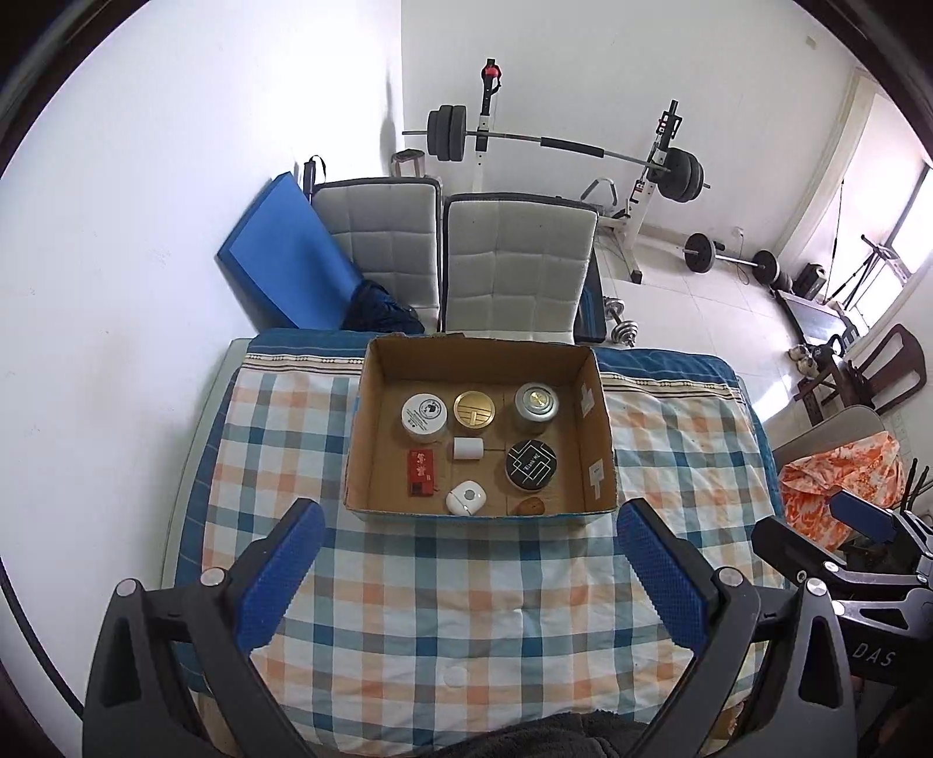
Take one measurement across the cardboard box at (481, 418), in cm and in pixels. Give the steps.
Physical span ≈ 26.4 cm
Opposite edges: (480, 518), (482, 339)
Span in pixels = √((482 − 480)² + (518 − 339)²) = 179 px
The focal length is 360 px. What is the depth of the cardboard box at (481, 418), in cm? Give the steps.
Depth = focal length × physical span ÷ span in pixels = 360 × 26.4 ÷ 179 = 53.1 cm
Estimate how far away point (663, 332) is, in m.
1.717
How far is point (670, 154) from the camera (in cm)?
139.1
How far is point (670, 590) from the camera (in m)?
0.075
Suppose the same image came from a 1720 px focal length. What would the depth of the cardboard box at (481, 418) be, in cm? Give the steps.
Depth = focal length × physical span ÷ span in pixels = 1720 × 26.4 ÷ 179 = 253.7 cm
